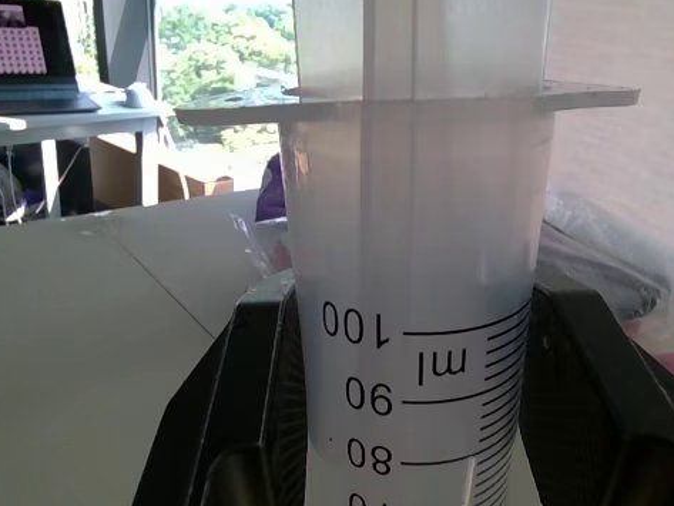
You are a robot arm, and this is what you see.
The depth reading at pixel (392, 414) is 0.075 m.
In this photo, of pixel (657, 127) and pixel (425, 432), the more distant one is pixel (657, 127).
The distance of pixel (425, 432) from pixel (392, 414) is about 0.005 m.
